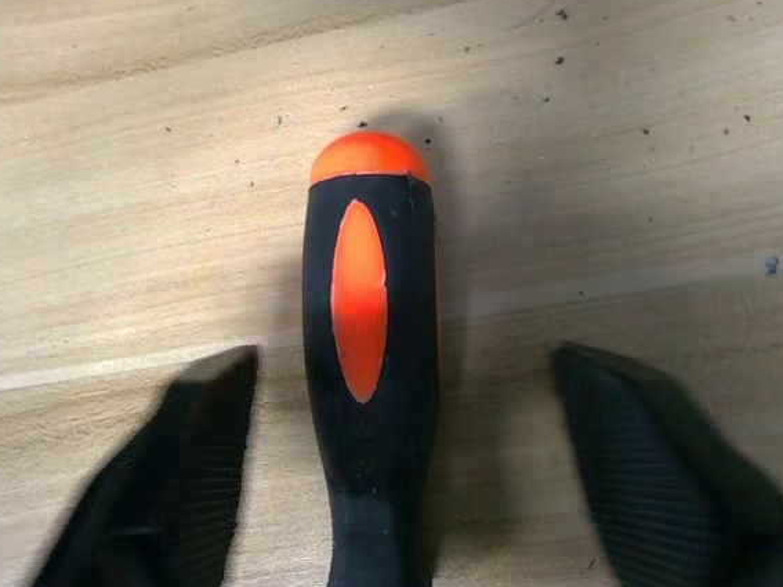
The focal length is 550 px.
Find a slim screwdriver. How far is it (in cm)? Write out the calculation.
Pixel: (372, 397)
Opposite edges: (308, 389), (438, 385)
Apparent size = sqrt((438 - 308)**2 + (389 - 385)**2) = 130 px
True size ~ 2.3 cm
Distance = focal length * true size / apparent size = 550 * 2.3 / 130 = 9.7 cm
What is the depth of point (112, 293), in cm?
13.1
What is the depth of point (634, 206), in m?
0.11
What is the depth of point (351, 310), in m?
0.10
